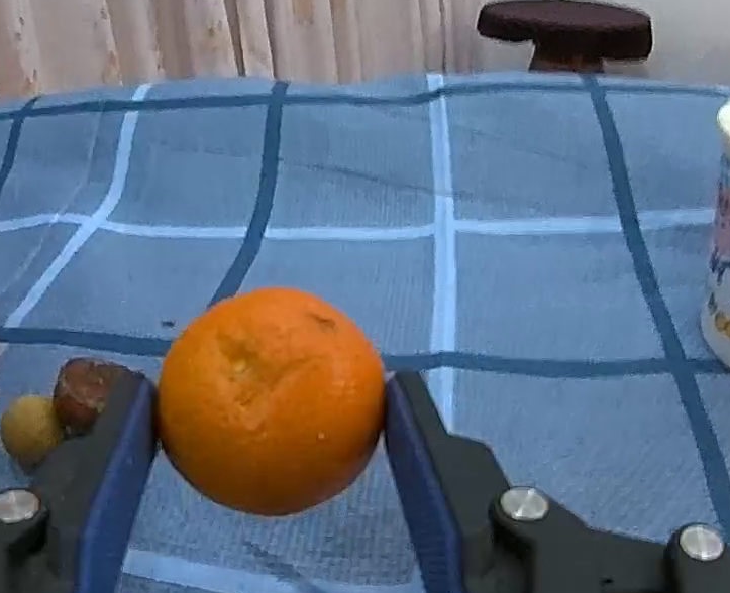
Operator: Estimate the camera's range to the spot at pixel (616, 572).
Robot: It's roughly 2.9in from the lens.
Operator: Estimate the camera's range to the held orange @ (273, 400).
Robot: It's roughly 4.1in from the lens.
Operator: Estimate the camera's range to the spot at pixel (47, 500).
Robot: It's roughly 3.0in from the lens.
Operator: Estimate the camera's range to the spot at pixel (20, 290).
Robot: It's roughly 11.7in from the lens.
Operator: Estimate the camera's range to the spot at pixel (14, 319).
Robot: It's roughly 10.9in from the lens.
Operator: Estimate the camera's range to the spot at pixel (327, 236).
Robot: It's roughly 13.0in from the lens.
